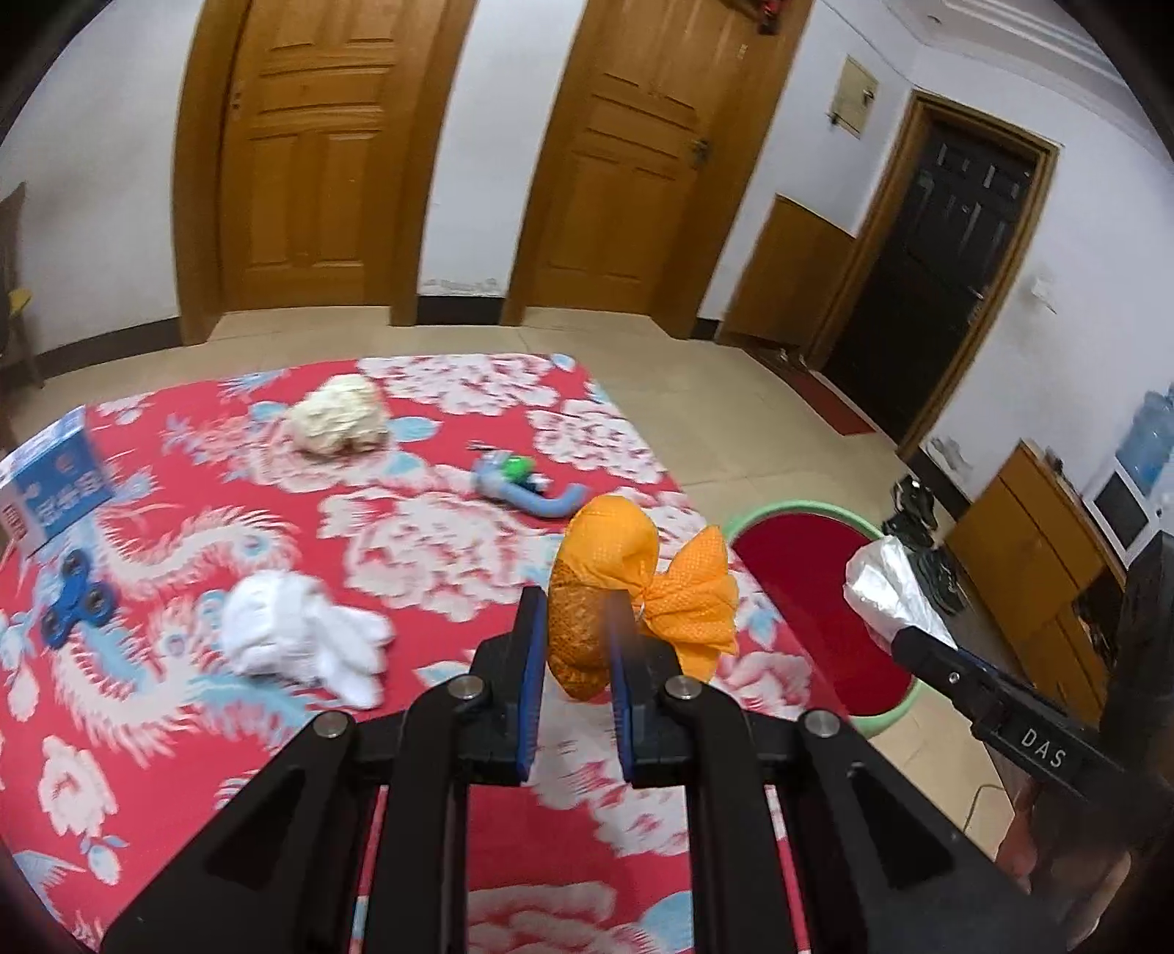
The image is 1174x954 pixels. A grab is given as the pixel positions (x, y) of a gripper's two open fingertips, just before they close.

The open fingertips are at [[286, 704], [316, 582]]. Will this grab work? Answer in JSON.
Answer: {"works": true}

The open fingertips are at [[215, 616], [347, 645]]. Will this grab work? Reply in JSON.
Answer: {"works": false, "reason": "finger_hits_object"}

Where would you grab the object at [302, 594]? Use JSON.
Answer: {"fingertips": [[273, 713], [337, 583]]}

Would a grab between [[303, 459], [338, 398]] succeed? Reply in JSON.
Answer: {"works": true}

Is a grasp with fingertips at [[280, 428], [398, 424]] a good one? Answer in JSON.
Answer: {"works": true}

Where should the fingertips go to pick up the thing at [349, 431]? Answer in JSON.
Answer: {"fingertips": [[281, 439], [394, 413]]}

